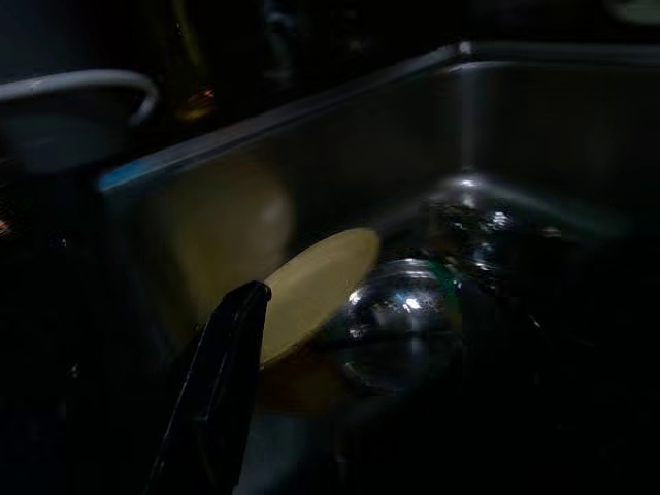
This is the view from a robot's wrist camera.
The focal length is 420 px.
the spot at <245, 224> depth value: 48.5 cm
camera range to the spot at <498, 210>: 54.8 cm
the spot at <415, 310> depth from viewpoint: 41.1 cm
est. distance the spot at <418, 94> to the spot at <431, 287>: 25.6 cm
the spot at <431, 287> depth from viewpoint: 41.8 cm
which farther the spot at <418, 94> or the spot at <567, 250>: the spot at <418, 94>
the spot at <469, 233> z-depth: 49.9 cm
